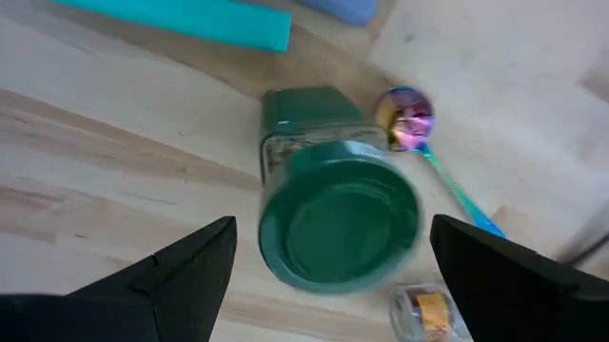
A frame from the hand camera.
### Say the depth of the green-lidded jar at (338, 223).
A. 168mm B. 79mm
B

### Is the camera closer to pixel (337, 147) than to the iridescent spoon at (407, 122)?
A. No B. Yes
B

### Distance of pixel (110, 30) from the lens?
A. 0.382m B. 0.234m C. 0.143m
C

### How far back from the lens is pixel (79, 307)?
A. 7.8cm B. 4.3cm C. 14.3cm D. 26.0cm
B

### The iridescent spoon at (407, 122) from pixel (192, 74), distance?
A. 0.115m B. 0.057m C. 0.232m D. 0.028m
A

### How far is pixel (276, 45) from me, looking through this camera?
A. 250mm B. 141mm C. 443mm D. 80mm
B

